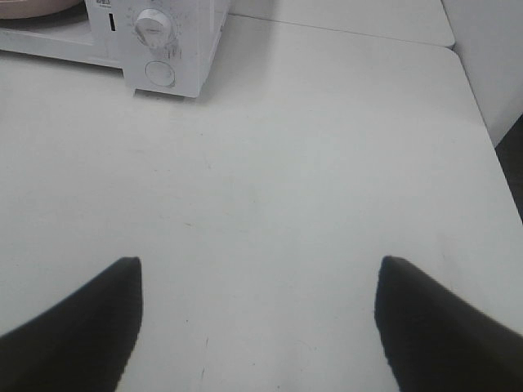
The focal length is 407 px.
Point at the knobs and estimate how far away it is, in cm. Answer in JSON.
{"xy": [153, 25], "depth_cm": 42.7}
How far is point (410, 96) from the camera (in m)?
0.59
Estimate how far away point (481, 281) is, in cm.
41.2
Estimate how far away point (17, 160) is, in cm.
44.7
